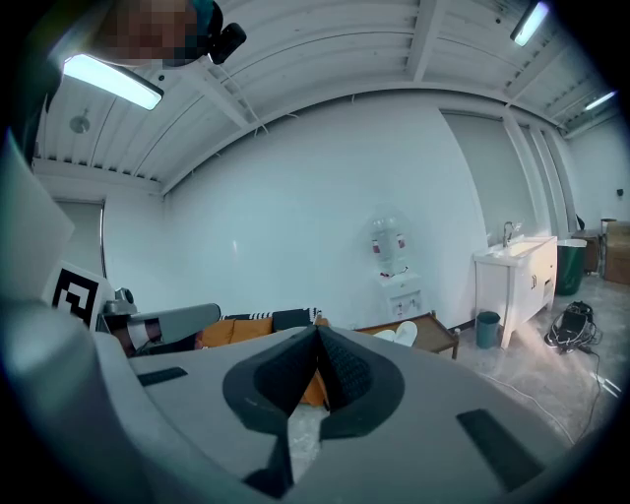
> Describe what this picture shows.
A wide fisheye view past a gripper's dark jaws shows a white-walled room with a water dispenser, a sink cabinet, bins and a low wooden table.
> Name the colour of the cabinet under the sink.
White
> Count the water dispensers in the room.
There is one water dispenser.
> I want to know how far the surface at (411, 220) is from the camera. (Unit: feet) No need to be exact.
Looking through the camera, the surface at (411, 220) is about 4 feet away.
> The point at (398, 335) is how far from the surface at (184, 231)? (Unit: feet) No need to be exact.
The estimated distance from the point at (398, 335) to the surface at (184, 231) is 9 feet.
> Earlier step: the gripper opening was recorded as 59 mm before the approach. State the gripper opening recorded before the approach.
59 mm
